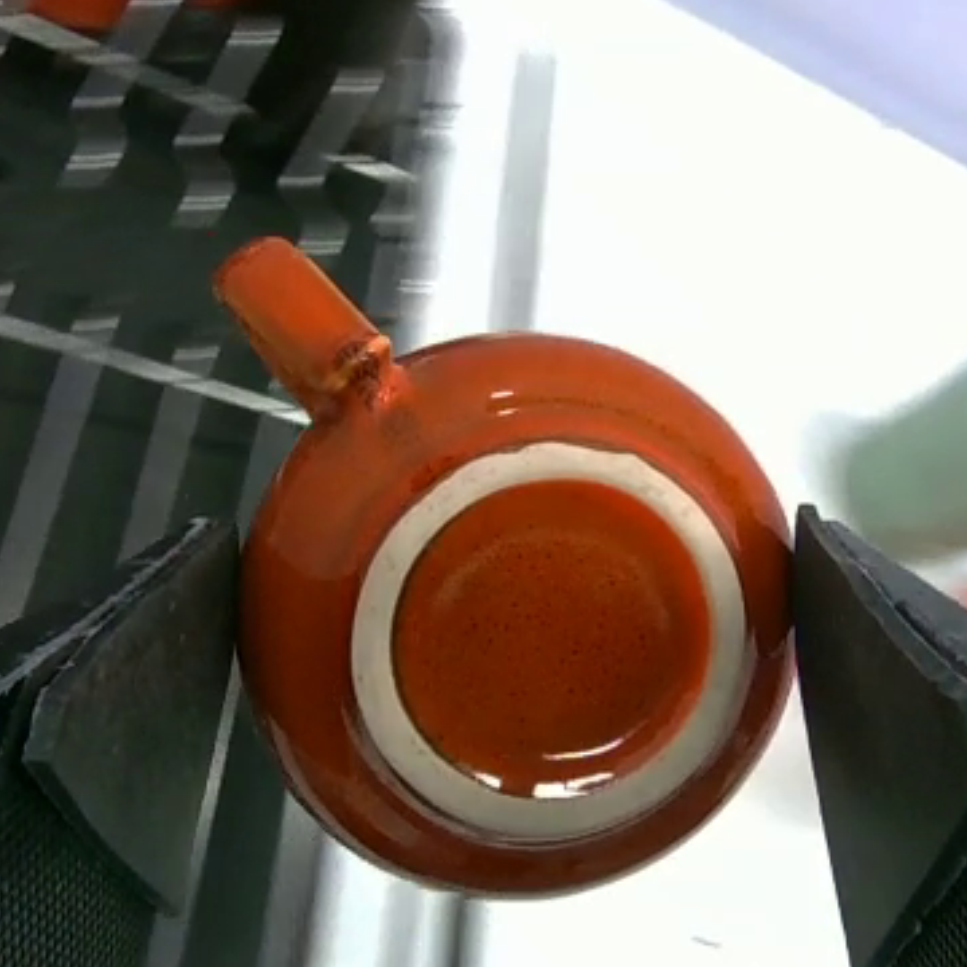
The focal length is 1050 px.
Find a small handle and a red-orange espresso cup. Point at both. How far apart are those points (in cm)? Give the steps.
Small handle: pixel (302, 315), depth ≈ 13.3 cm
Red-orange espresso cup: pixel (525, 611), depth ≈ 12.8 cm
Gap across the image ≈ 4.6 cm
Depth gap = 13.3 − 12.8 = 0.5 cm
Total distance = √(gap across the image² + depth gap²) = √(4.6² + 0.5²) = 4.6 cm
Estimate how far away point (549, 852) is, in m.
0.13
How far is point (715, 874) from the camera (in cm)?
41.4
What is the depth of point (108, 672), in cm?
10.2
